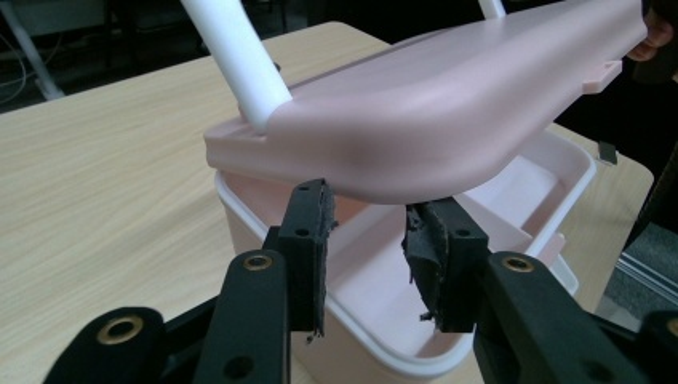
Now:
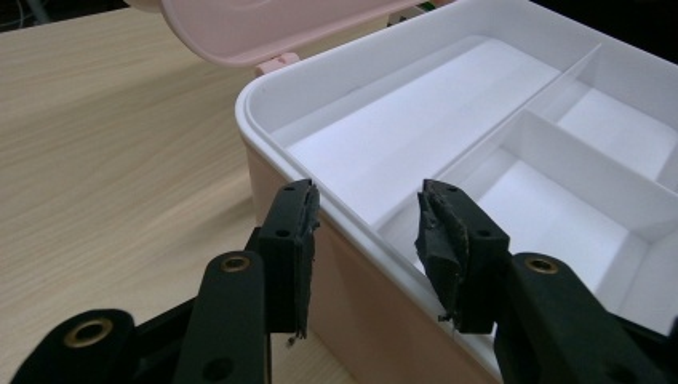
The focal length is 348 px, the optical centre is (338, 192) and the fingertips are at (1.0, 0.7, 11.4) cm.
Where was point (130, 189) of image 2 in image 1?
[134, 235]
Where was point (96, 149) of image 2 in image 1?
[106, 203]
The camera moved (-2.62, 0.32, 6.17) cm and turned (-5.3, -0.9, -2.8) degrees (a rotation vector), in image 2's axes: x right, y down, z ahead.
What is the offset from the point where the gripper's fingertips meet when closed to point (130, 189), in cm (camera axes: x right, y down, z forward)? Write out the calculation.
Match in image 1: (134, 235)
Lens distortion: small, but the point shifts too little to triangulate reliably
Depth ≈ 25.6 cm
Right of the camera ≈ -15.5 cm
Down from the camera ≈ -0.2 cm
From the fingertips = (right, down, depth) - fingertips = (-15.5, -0.2, 25.6) - (1.0, 0.7, 11.4) = (-16.5, -0.9, 14.2) cm
Between the fingers? no
